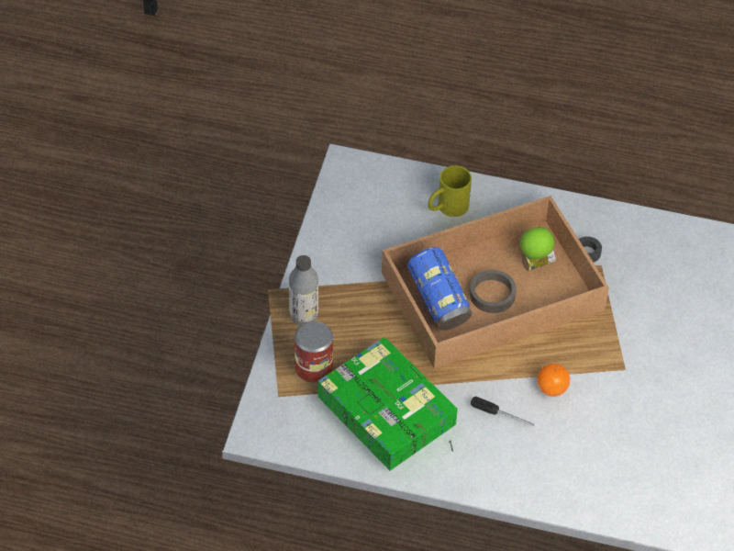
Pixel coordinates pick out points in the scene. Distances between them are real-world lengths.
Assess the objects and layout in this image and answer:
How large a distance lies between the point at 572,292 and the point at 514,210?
0.682 feet

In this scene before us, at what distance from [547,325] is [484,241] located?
252 millimetres

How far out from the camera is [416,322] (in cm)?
384.1

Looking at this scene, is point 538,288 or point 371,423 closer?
point 371,423

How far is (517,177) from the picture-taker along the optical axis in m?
5.167

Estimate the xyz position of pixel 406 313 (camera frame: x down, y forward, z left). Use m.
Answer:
(0.076, 3.883, -0.080)

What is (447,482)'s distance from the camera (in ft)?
12.017

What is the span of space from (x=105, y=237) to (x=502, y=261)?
1405 millimetres

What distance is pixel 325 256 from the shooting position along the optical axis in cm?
399.2

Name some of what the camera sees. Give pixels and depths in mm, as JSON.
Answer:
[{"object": "mug", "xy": [452, 192], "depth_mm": 4002}, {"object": "screwdriver", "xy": [493, 409], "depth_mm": 3745}]

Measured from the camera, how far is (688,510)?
3.636m

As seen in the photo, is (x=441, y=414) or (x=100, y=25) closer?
(x=441, y=414)

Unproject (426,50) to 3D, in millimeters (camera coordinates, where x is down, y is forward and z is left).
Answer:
(-634, 5452, -167)

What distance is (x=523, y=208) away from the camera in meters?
3.989

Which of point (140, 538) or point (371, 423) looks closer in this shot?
point (371, 423)

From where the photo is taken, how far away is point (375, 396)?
3710 millimetres

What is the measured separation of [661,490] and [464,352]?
472 mm

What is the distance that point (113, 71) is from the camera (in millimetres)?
5378
